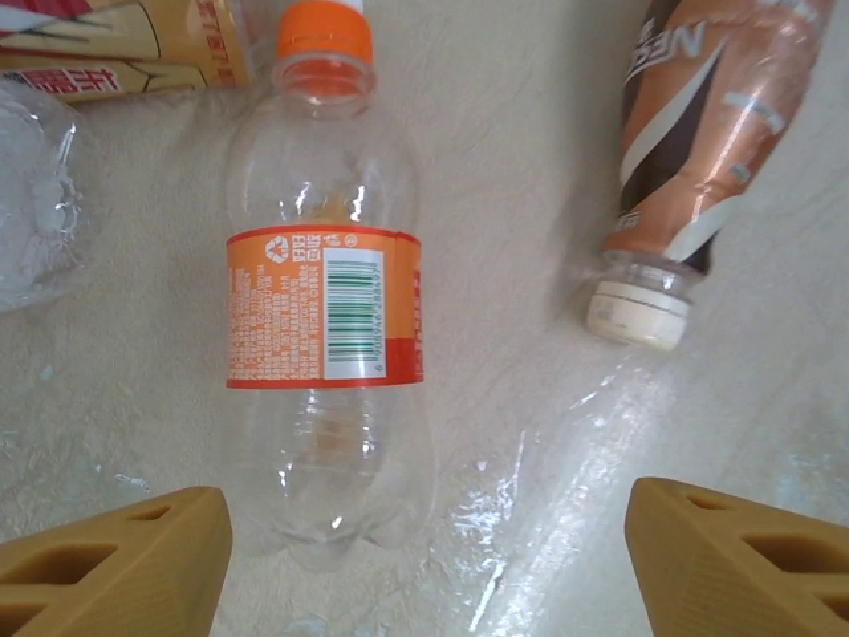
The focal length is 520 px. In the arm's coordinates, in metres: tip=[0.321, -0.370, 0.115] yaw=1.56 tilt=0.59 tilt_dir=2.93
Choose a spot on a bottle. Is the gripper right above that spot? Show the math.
Bottle: at (332, 445)
Going straight down, the gripper lands at: (394, 455)
Offset right in the picture ≈ -0.018 m
Offset up in the picture ≈ 0.004 m
Picture right, in the arm's axes = (cos(yaw), sin(yaw)) = (cos(1.56), sin(1.56)) = (0.011, 1.000)
Picture up, in the arm's axes = (-sin(yaw), cos(yaw)) = (-1.000, 0.011)
Move = offset right × picture right + offset up × picture up = -0.018 × (0.011, 1.000) + 0.004 × (-1.000, 0.011) = (-0.004, -0.018) m
New position = tip + move = (0.321, -0.370) + (-0.004, -0.018) = (0.317, -0.388) m
Distance to move = √((-0.004)² + (-0.018)²) = 0.018 m
Lined up (within 0.02 m)? 0.018 < 0.02, so yes
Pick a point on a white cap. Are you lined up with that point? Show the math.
White cap: at (626, 312)
Going straight down, the gripper lands at: (394, 455)
Offset right in the picture ≈ 0.079 m
Offset up in the picture ≈ 0.046 m
Picture right, in the arm's axes = (cos(yaw), sin(yaw)) = (cos(1.56), sin(1.56)) = (0.011, 1.000)
Picture up, in the arm's axes = (-sin(yaw), cos(yaw)) = (-1.000, 0.011)
Move = offset right × picture right + offset up × picture up = 0.079 × (0.011, 1.000) + 0.046 × (-1.000, 0.011) = (-0.045, 0.080) m
New position = tip + move = (0.321, -0.370) + (-0.045, 0.080) = (0.276, -0.290) m
Distance to move = √((-0.045)² + 0.080²) = 0.092 m
Lined up (within 0.02 m)? 0.092 ≥ 0.02, so no
